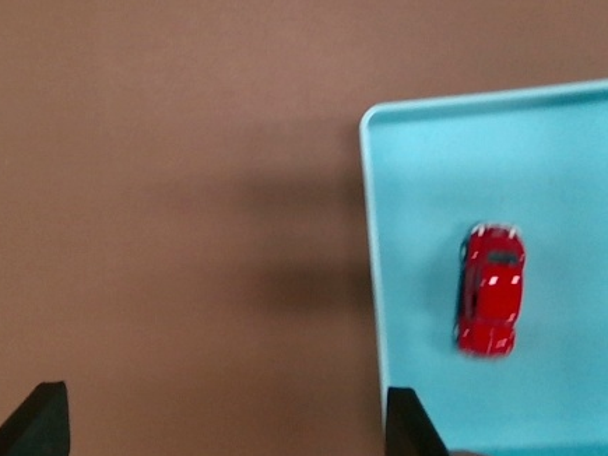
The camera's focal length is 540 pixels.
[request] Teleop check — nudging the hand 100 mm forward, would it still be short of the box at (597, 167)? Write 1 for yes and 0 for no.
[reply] 1
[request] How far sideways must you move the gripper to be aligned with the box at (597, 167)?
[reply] Right 28.0 cm
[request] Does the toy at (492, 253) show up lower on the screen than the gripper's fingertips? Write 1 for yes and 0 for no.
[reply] 0
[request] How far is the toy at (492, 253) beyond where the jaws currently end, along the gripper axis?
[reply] Roughly 25.8 cm
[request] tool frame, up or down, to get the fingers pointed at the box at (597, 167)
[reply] Up
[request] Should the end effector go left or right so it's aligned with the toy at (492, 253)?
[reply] Right
